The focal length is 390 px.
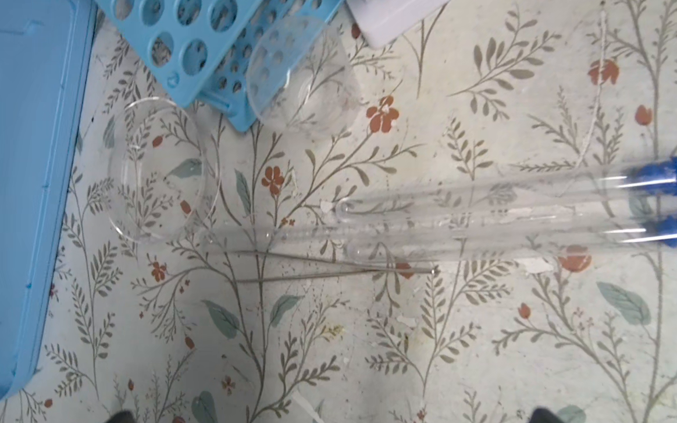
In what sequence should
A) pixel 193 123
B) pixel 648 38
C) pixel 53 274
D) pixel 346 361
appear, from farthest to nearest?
1. pixel 53 274
2. pixel 193 123
3. pixel 346 361
4. pixel 648 38

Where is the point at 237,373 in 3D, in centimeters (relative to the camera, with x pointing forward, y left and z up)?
(24.7, 6.4, -9.6)

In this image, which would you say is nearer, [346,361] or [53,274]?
[346,361]

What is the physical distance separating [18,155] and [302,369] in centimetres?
28.7

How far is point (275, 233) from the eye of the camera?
0.786 ft

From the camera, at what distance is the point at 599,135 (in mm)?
183

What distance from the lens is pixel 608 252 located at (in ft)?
0.59

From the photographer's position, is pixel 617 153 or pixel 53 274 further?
pixel 53 274

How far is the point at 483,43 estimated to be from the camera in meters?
0.20

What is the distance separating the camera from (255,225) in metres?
0.24

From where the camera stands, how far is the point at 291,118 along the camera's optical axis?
23.8 centimetres

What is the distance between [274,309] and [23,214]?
235 millimetres

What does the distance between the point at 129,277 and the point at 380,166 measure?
197mm

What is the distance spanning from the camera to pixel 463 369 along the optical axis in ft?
0.66

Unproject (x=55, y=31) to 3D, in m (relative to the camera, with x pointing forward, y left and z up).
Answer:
(0.304, 0.224, 0.133)

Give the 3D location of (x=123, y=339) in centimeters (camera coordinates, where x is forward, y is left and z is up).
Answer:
(28.1, 15.6, -8.7)

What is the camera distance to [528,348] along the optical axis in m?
0.19

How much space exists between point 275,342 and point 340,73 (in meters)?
0.15

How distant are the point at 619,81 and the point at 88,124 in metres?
0.34

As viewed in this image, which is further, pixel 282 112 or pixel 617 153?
pixel 282 112

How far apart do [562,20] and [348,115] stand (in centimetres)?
11.3

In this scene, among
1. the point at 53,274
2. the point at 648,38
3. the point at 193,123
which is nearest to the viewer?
the point at 648,38

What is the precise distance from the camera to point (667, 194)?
0.545 feet
